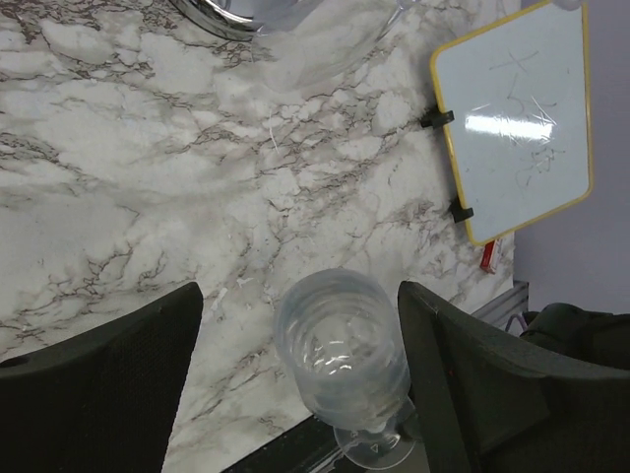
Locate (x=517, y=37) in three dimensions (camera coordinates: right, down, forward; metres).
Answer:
(0.248, -0.254, 0.477)

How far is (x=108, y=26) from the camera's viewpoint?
260mm

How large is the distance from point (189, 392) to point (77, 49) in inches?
10.66

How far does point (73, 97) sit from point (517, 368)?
0.961 feet

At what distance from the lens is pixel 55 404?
0.064 meters

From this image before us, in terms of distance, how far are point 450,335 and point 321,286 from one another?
0.110m

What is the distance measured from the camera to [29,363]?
7.3cm

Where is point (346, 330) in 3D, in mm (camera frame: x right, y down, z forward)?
(14, 45, 194)

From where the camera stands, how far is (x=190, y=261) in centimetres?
31.7

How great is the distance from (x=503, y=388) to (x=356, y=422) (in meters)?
0.141

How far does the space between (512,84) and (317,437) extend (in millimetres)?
503

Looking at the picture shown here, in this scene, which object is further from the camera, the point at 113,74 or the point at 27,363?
the point at 113,74

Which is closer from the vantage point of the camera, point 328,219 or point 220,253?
point 220,253

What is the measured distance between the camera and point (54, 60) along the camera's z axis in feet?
0.793

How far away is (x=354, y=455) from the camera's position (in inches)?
18.91

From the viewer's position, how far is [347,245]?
1.452 ft

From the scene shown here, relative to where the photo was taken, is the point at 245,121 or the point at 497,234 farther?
the point at 497,234

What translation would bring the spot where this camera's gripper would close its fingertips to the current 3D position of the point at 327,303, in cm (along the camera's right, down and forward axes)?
(1.2, 1.3, 4.7)

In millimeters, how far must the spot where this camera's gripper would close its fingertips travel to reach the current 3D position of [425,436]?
66

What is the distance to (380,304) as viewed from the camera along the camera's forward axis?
19.3cm

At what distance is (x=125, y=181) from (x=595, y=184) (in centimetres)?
76.4

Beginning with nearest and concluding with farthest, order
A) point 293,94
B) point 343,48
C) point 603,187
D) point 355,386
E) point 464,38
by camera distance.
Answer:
1. point 355,386
2. point 293,94
3. point 343,48
4. point 464,38
5. point 603,187

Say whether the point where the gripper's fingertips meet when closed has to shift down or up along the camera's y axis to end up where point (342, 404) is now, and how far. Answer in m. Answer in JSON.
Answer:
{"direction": "down", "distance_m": 0.059}

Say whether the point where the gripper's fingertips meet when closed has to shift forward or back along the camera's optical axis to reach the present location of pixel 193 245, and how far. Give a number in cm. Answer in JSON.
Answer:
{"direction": "forward", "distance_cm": 16.9}

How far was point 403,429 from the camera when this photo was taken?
298 millimetres

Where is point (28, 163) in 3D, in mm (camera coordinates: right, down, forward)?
(-181, -49, 238)

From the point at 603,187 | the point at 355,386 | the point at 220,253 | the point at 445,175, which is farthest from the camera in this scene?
the point at 603,187
